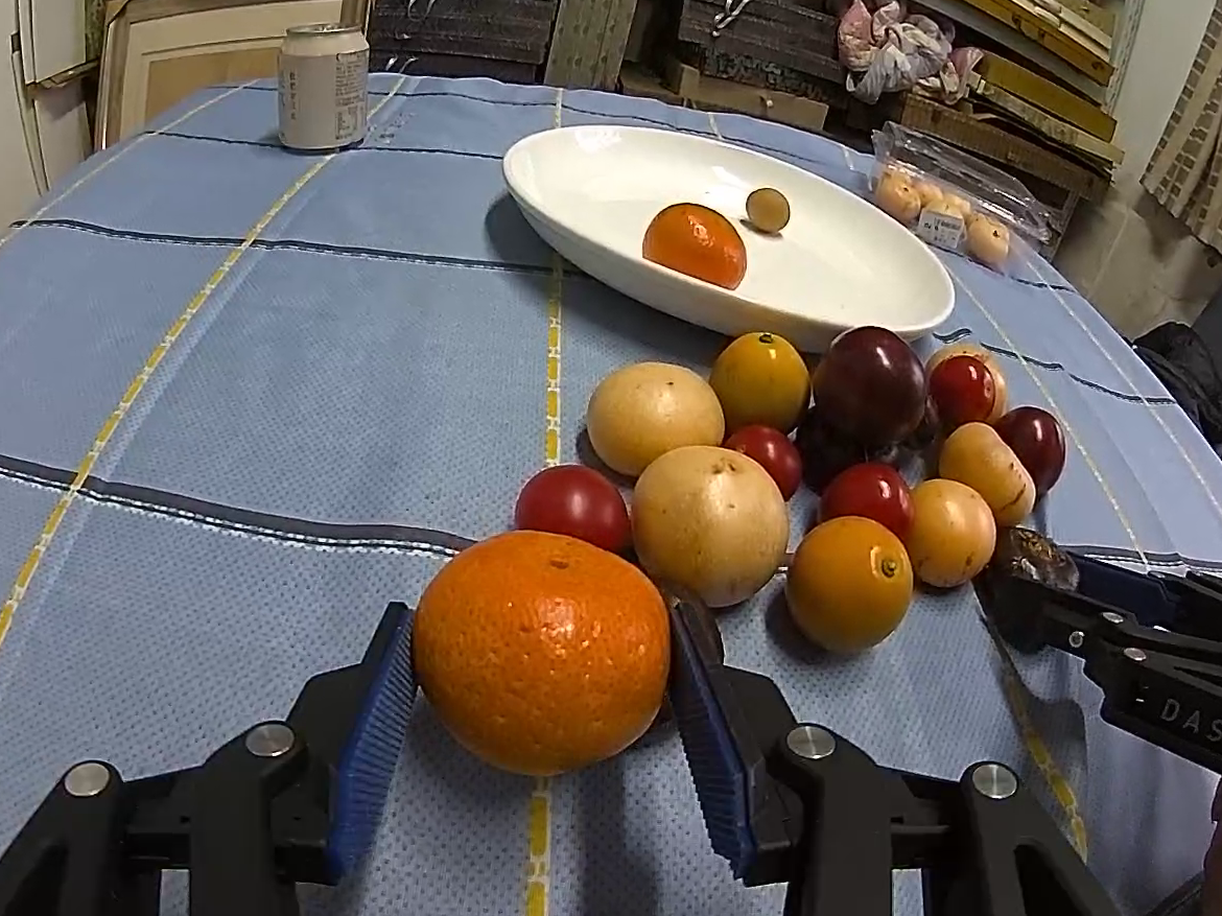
> Determine whether the orange at (537, 632) is narrower than 30 millimeters.
No
> What's the distance from my viewpoint to the small brown round fruit at (955, 529)?
179 millimeters
> What's the depth to the white plate?
352 millimeters
> Depth reading at the orange at (537, 632)?
99 millimeters
